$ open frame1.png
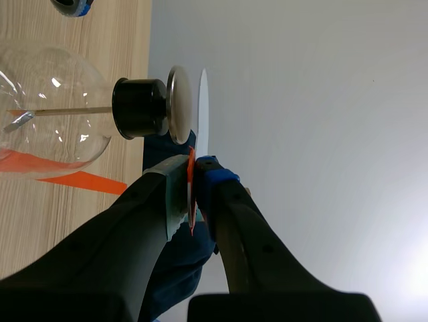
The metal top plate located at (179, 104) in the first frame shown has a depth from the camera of 6.0 inches.
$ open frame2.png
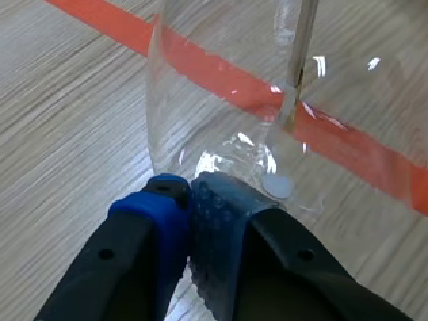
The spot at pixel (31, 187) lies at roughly 8.1 inches from the camera.
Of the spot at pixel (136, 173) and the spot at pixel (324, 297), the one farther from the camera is the spot at pixel (136, 173).
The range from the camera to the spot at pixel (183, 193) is 4.6 inches.
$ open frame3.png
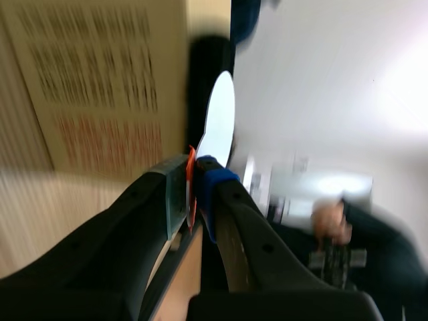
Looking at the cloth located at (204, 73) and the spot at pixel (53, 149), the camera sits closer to the cloth located at (204, 73).
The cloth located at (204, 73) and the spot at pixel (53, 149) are 4.5 inches apart.
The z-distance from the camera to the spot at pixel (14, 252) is 6.2 inches.
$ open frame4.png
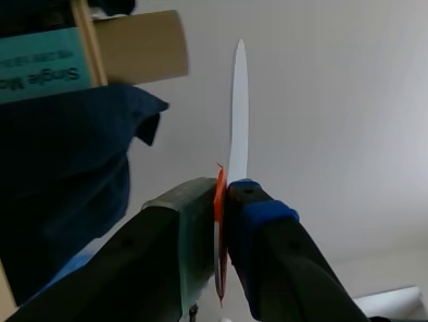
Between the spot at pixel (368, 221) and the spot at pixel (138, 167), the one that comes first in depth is the spot at pixel (138, 167).
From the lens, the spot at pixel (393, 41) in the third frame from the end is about 10.2 inches away.
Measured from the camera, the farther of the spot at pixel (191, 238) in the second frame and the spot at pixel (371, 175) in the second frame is the spot at pixel (371, 175) in the second frame.
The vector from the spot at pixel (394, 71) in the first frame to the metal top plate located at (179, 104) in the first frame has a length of 35.9 inches.
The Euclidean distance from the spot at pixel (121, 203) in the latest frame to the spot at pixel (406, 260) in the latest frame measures 85.3 inches.
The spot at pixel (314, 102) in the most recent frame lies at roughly 48.4 inches from the camera.
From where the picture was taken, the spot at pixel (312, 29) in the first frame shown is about 30.1 inches away.
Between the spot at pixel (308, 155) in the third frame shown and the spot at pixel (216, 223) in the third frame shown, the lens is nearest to the spot at pixel (216, 223) in the third frame shown.
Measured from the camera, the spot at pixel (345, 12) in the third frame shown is 41.4 inches away.
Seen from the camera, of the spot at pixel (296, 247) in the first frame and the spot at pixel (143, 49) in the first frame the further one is the spot at pixel (296, 247) in the first frame.
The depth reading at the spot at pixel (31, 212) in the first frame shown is 9.1 inches.
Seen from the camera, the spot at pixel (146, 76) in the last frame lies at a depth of 20.6 inches.
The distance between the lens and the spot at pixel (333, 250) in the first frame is 49.8 inches.
